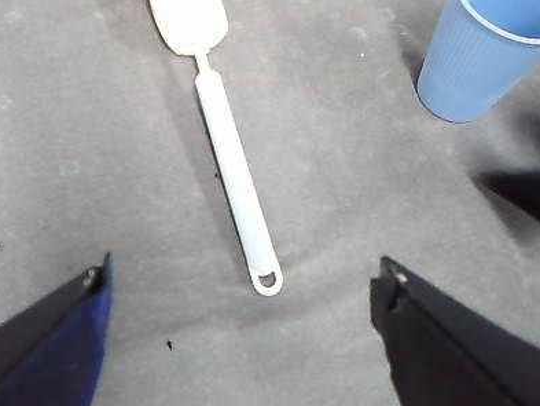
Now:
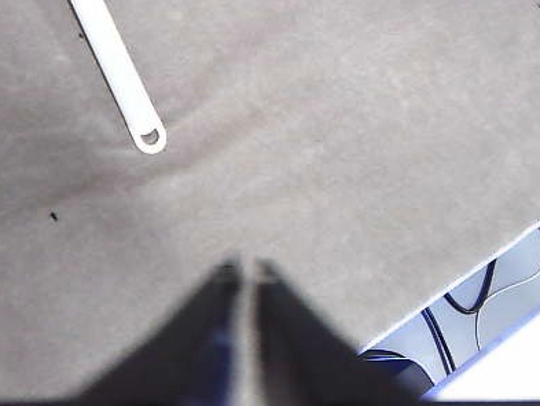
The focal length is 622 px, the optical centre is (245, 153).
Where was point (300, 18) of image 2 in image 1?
[422, 181]
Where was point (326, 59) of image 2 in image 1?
[446, 224]
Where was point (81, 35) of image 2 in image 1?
[217, 175]
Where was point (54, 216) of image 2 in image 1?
[169, 345]
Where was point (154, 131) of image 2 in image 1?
[272, 274]
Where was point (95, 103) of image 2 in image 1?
[220, 240]
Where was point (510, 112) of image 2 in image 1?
out of view
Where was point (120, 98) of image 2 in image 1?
[244, 238]
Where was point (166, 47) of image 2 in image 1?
[292, 195]
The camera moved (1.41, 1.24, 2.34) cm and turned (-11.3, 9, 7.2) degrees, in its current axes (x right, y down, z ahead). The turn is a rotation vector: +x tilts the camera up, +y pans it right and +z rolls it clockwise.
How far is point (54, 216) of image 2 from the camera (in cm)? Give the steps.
In image 1: (169, 345)
Lens distortion: small
With the camera's turn undone = (169, 345) rotated by (11.3, -9, -7.2) degrees = (90, 234)
Disparity in x = 90 − 54 = 36 px
Pixels from centre = 90 − 245 = -155 px
Depth = (focal length × move right − pixels from centre × move ahead) ÷ disparity = (622 × 1.41 − (-155) × 2.34) ÷ 36 = (877.02 − (-362.7)) ÷ 36 = 1239.72 ÷ 36 = 34.4 cm
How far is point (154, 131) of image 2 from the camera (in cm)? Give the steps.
In image 1: (272, 274)
Lens distortion: small
With the camera's turn undone = (272, 274) rotated by (11.3, -9, -7.2) degrees = (181, 152)
Disparity in x = 181 − 154 = 27 px
Pixels from centre = 181 − 245 = -64 px
Depth = (focal length × move right − pixels from centre × move ahead) ÷ disparity = (622 × 1.41 − (-64) × 2.34) ÷ 27 = (877.02 − (-149.76)) ÷ 27 = 1026.78 ÷ 27 = 38.0 cm
